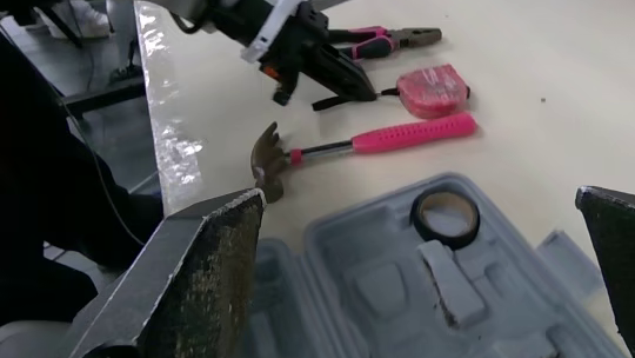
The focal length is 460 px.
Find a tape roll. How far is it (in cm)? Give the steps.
Location: (445, 199)
Opposite edges: (411, 206), (478, 228)
Span in the image = sqrt((478 - 411)^2 + (228 - 206)^2) = 71 px
Real span ≈ 4.5 cm
Distance from the camera = focal length * real span / span in the image = 460 * 4.5 / 71 = 29.2 cm
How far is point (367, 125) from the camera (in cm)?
38.6
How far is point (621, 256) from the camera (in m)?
0.09
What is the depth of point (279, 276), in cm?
27.1
